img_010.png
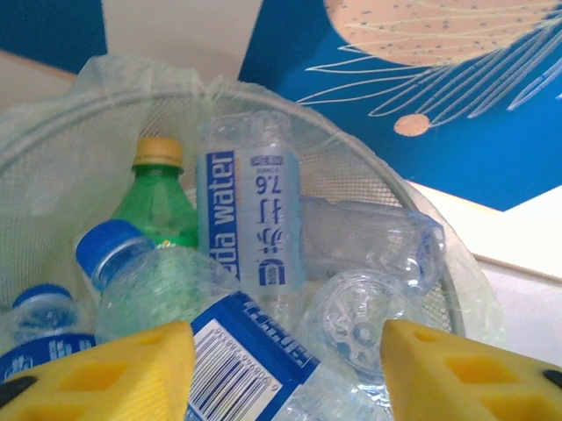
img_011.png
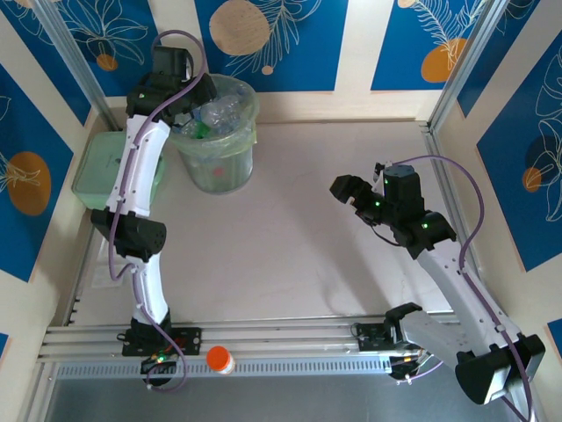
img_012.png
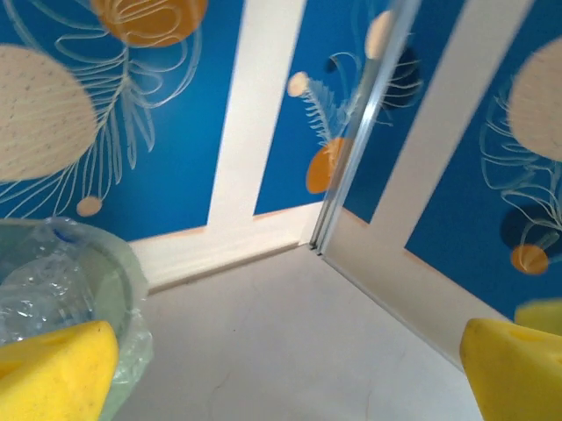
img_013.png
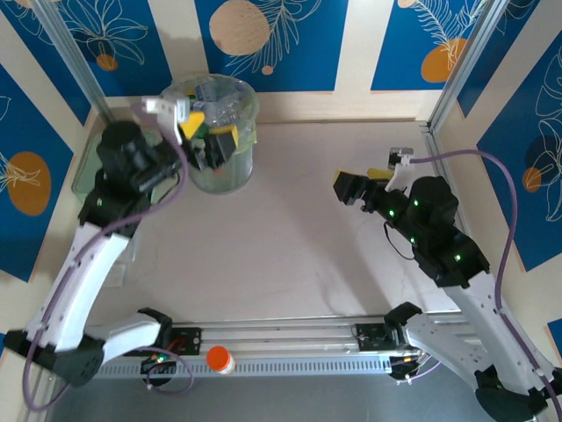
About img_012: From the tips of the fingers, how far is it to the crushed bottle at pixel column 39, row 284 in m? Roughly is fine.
0.28 m
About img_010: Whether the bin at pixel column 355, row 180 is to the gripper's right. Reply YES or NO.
YES
